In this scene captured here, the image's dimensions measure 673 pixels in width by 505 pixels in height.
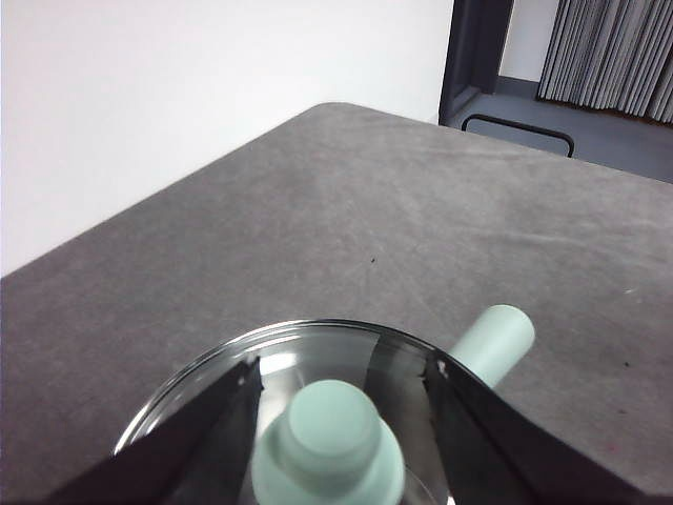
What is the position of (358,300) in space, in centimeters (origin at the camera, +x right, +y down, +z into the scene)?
(1.3, 4.5, 45.6)

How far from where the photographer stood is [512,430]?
82mm

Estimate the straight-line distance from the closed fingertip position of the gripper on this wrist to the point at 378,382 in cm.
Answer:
9.7

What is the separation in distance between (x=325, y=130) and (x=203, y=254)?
33.7 cm

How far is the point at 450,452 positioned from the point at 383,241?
0.43 meters

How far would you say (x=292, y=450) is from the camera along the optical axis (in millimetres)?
144

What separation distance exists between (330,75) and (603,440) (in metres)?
0.69

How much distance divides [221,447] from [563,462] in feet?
0.20

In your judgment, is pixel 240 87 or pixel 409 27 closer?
pixel 240 87

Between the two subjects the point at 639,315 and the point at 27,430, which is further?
the point at 639,315

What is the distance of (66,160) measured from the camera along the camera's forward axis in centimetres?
48.3

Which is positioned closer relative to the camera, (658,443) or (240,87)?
(658,443)

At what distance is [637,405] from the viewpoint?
0.37 m

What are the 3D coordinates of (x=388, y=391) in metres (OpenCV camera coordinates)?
(0.020, 0.062, 0.213)

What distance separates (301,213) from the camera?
1.865 feet

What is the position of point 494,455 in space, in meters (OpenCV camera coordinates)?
(0.024, 0.033, 0.078)

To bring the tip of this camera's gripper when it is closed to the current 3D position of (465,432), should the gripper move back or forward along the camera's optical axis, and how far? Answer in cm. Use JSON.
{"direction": "back", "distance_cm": 3.2}

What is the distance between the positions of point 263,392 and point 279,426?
5.0 centimetres

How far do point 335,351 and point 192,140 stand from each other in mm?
479

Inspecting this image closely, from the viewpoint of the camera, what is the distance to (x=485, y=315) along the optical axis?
0.925 feet

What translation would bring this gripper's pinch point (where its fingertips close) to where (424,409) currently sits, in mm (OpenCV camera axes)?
(34, 38, 84)

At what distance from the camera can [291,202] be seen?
586mm

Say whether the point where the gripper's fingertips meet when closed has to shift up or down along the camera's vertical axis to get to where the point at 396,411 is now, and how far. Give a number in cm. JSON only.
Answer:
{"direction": "down", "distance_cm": 3.9}

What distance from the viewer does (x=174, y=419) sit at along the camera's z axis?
89 mm

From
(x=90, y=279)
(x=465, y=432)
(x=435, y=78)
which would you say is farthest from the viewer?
(x=435, y=78)

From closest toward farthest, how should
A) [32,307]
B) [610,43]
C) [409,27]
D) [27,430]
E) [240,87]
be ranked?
[27,430] → [32,307] → [240,87] → [409,27] → [610,43]

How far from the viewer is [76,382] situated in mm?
371
